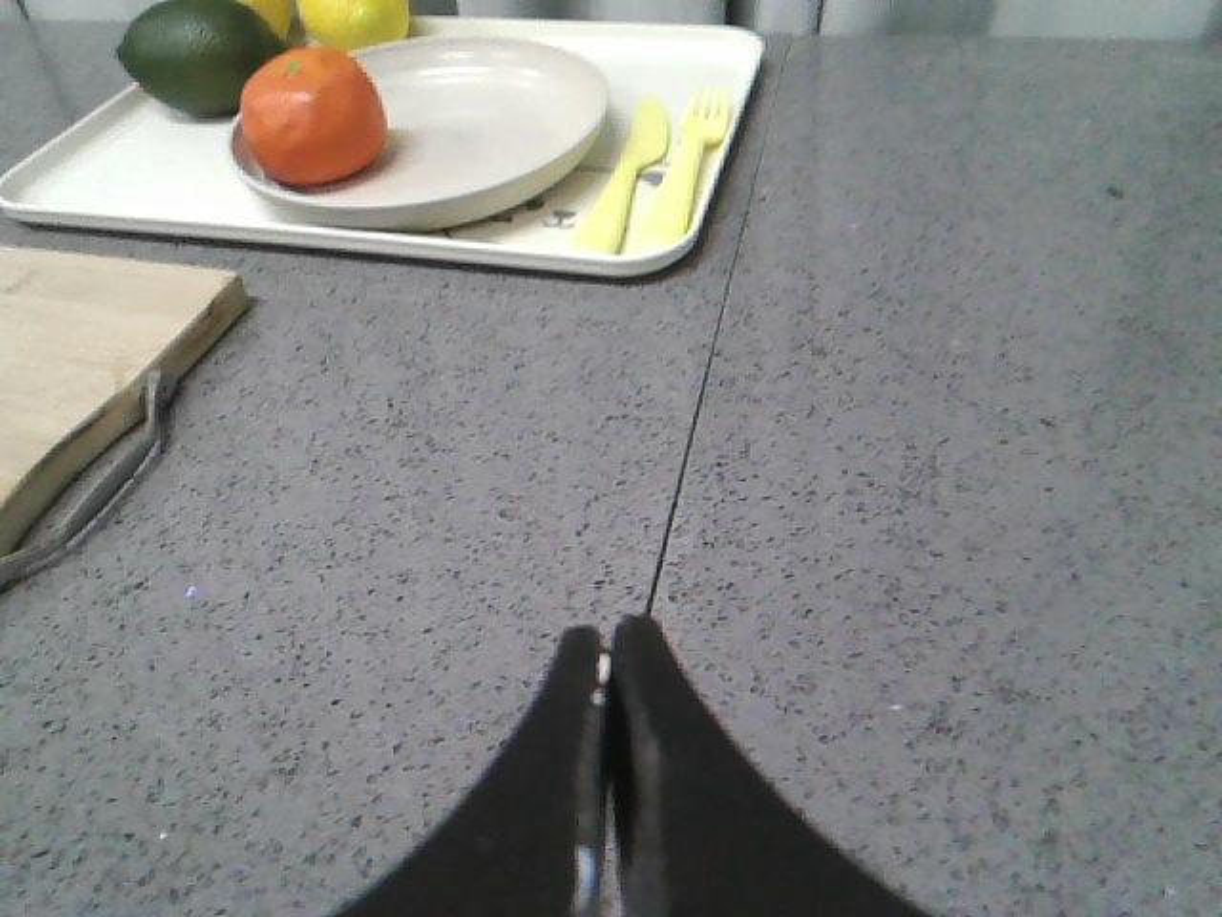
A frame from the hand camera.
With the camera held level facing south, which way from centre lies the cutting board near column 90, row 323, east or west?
east

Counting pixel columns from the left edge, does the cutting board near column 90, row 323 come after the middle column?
no

